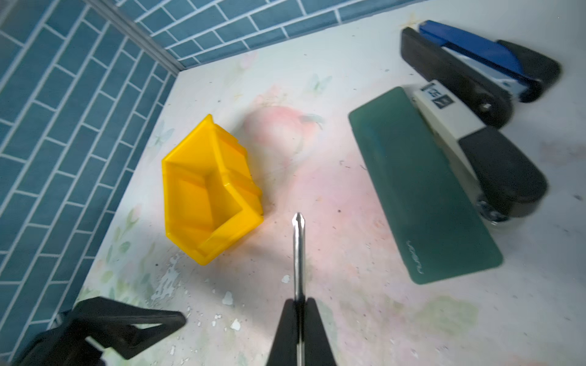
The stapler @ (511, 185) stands 5.8 cm high.
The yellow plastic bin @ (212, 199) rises 8.1 cm from the table.
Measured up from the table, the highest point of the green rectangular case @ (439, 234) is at 3.0 cm.
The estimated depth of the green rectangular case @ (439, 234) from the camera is 18.3 cm.
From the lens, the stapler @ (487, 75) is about 20.2 cm away.
